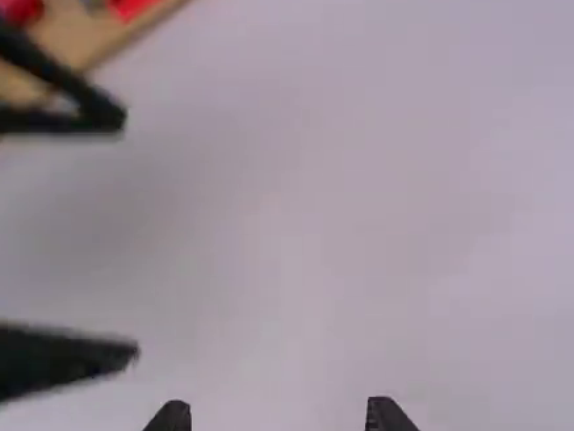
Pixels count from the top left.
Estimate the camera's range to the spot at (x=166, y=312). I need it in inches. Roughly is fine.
12 inches.
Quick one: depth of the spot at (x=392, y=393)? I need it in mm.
260 millimeters.
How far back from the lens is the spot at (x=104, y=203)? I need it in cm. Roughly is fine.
33 centimeters.
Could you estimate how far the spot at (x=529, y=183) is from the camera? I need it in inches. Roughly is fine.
11 inches.
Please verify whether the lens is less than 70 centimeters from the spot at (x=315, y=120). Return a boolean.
True
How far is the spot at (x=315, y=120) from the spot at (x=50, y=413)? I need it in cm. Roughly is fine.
23 centimeters.
